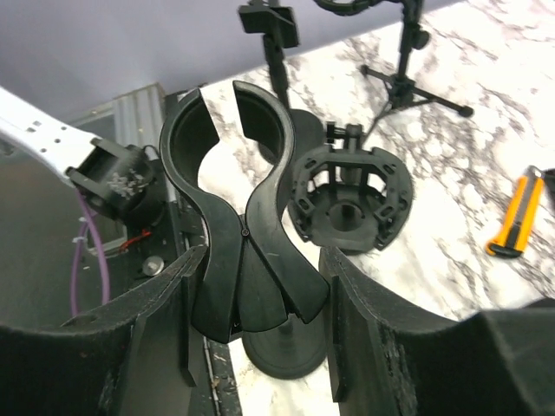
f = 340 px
Query: If this photo were printed on thin paper, held up to a light and viewed from the back, on which side would the orange utility knife near (509, 243) be: right or left?
a: left b: right
Result: a: left
Query: Would pushing the small tripod near (401, 88) toward the gripper mean moving it rightward in the camera's view?
a: yes b: no
Result: b: no
Query: Tallying items from right to left across the image, does the small tripod near (401, 88) get tallied before the orange utility knife near (509, 243)?
a: yes b: no
Result: b: no
